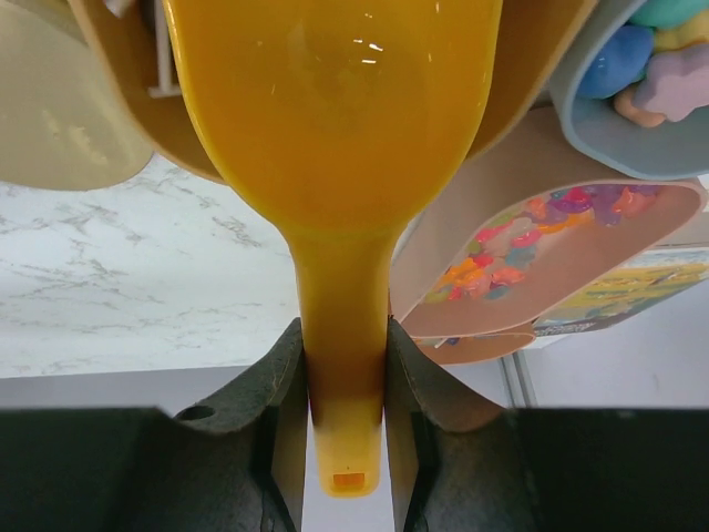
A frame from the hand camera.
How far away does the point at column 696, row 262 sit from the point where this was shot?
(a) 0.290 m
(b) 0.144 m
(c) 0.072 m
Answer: (a)
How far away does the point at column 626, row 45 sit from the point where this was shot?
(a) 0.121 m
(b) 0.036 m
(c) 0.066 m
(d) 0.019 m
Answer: (a)
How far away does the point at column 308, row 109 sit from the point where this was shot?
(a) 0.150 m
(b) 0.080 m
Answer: (b)
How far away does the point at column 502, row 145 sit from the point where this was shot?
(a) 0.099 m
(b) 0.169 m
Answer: (b)
